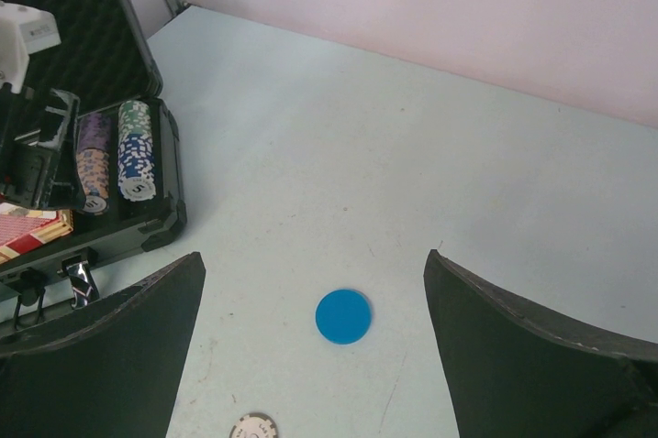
Looking at this photo, what's the depth of the blue disc located at (343, 313)?
~14.1 inches.
The blue disc located at (343, 313) — how wide is it in reality?
~2.0 inches.
